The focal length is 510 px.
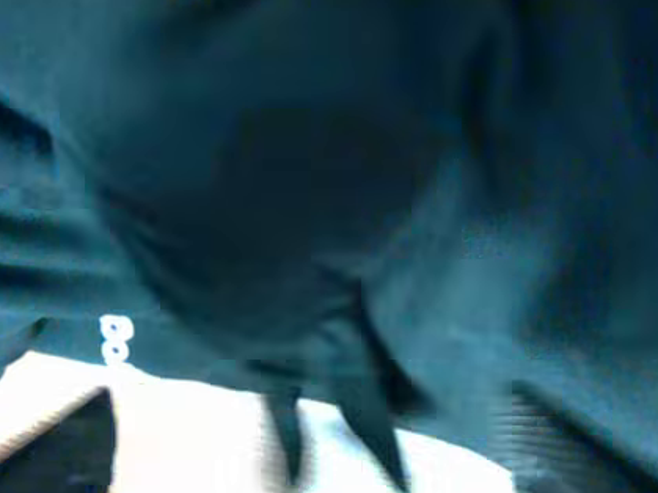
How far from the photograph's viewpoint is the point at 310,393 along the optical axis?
18.0cm

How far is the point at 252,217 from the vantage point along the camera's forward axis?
131 millimetres

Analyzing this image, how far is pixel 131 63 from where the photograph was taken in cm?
11.4

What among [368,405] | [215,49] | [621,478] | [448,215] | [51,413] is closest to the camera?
[621,478]

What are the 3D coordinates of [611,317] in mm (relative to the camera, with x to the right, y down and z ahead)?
(72, 18, 133)

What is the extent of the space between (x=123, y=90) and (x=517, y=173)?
0.314ft

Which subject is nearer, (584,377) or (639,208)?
(639,208)

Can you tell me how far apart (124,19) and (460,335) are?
0.118 meters

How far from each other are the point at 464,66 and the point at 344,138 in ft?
0.101

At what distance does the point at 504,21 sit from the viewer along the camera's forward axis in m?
0.108

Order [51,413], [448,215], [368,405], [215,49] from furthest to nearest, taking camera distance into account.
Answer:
1. [51,413]
2. [368,405]
3. [448,215]
4. [215,49]

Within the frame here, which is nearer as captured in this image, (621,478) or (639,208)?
(621,478)

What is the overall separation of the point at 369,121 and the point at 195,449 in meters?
0.167

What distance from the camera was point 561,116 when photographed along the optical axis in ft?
0.379

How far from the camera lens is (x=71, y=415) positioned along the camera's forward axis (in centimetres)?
7.9

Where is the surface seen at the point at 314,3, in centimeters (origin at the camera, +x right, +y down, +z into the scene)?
(-0.3, -5.1, 10.6)

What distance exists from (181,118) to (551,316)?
106mm

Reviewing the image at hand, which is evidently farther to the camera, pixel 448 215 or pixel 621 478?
pixel 448 215

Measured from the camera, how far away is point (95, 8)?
11.2cm

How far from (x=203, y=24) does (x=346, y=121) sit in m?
0.038

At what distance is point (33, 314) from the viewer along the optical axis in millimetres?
163

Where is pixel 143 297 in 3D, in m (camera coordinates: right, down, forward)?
(-0.057, 0.016, 0.155)

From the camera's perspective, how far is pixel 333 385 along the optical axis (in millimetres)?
173
